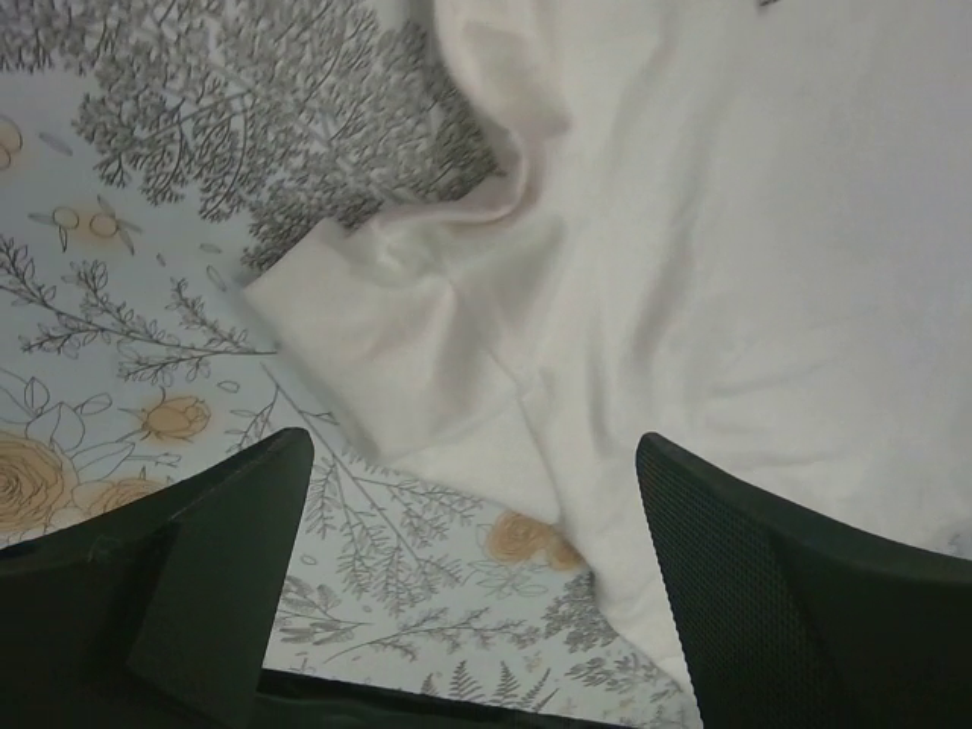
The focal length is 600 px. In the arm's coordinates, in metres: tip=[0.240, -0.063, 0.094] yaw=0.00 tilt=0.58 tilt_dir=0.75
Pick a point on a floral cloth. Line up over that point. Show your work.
Floral cloth: at (179, 135)
Where the gripper would land: (374, 323)
Gap right in the picture ≈ -0.051 m
Gap up in the picture ≈ 0.066 m
Picture right, in the arm's axes = (cos(yaw), sin(yaw)) = (cos(0.00), sin(0.00)) = (1.000, 0.000)
Picture up, in the arm's axes = (-sin(yaw), cos(yaw)) = (0.000, 1.000)
Move = gap right × picture right + gap up × picture up = -0.051 × (1.000, 0.000) + 0.066 × (0.000, 1.000) = (-0.051, 0.066) m
New position = tip + move = (0.240, -0.063) + (-0.051, 0.066) = (0.189, 0.003) m
Distance to move = √((-0.051)² + 0.066²) = 0.083 m
Lined up before the move (within 0.02 m)? 0.083 ≥ 0.02, so no
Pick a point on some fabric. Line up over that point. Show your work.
Fabric: at (714, 257)
Where the gripper would land: (374, 323)
Gap right in the picture ≈ 0.159 m
Gap up in the picture ≈ 0.004 m
Picture right, in the arm's axes = (cos(yaw), sin(yaw)) = (cos(0.00), sin(0.00)) = (1.000, 0.000)
Picture up, in the arm's axes = (-sin(yaw), cos(yaw)) = (0.000, 1.000)
Move = gap right × picture right + gap up × picture up = 0.159 × (1.000, 0.000) + 0.004 × (0.000, 1.000) = (0.159, 0.004) m
New position = tip + move = (0.240, -0.063) + (0.159, 0.004) = (0.399, -0.059) m
Distance to move = √(0.159² + 0.004²) = 0.159 m
Lined up before the move (within 0.02 m)? 0.159 ≥ 0.02, so no
